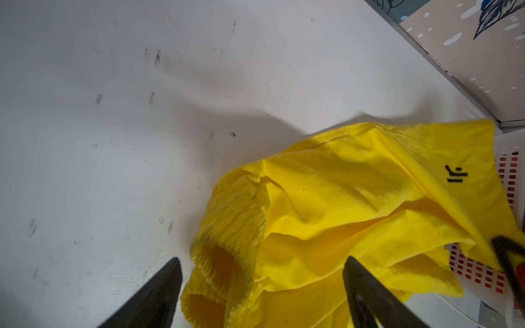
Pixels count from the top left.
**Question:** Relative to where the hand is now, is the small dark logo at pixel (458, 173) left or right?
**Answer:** right

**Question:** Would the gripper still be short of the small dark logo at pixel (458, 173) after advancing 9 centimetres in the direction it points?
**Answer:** yes

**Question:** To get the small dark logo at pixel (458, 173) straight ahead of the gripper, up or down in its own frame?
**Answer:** down

